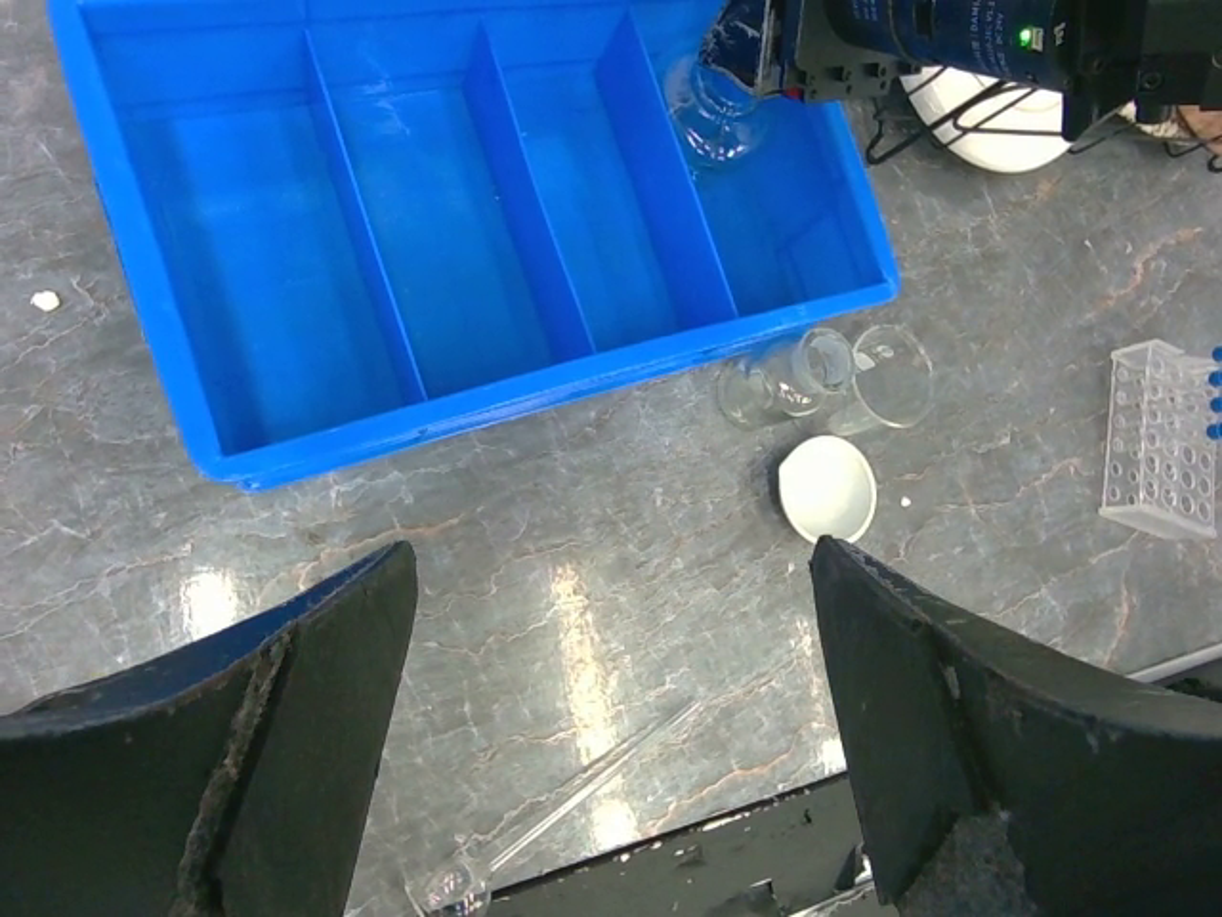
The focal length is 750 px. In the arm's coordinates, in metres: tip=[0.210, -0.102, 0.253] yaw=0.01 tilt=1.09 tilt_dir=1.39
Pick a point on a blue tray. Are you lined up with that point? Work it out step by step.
Blue tray: pixel (409, 220)
Going straight down, the gripper lands at: (449, 579)
Gap right in the image ≈ -0.029 m
Gap up in the image ≈ 0.184 m
Image right, in the arm's axes = (cos(yaw), sin(yaw)) = (cos(0.01), sin(0.01)) = (1.000, 0.010)
Image up, in the arm's axes = (-sin(yaw), cos(yaw)) = (-0.010, 1.000)
Move = gap right · image right + gap up · image up = -0.029 · (1.000, 0.010) + 0.184 · (-0.010, 1.000) = (-0.031, 0.184) m
New position = tip + move = (0.210, -0.102) + (-0.031, 0.184) = (0.179, 0.082) m
Length of the move = √((-0.031)² + 0.184²) = 0.187 m
Lined up (within 0.02 m)? 0.187 ≥ 0.02, so no
